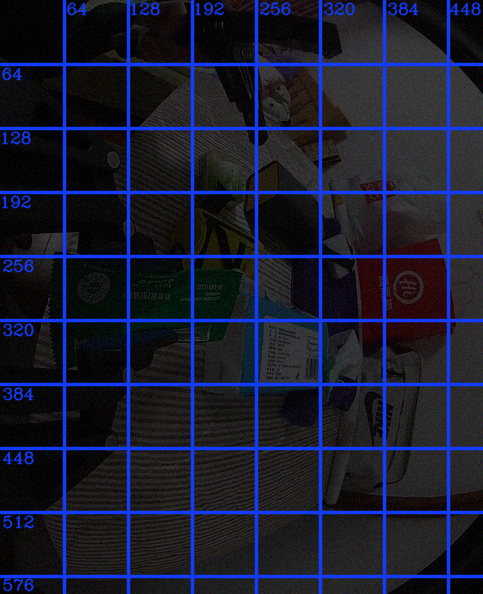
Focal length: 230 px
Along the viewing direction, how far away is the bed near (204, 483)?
195 millimeters.
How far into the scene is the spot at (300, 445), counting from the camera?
313 millimeters.
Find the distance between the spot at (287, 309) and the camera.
232 millimeters.
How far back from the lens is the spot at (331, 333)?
412 millimeters.
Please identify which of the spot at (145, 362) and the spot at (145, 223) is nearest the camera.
The spot at (145, 362).
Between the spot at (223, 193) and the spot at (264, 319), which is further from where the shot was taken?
The spot at (223, 193).
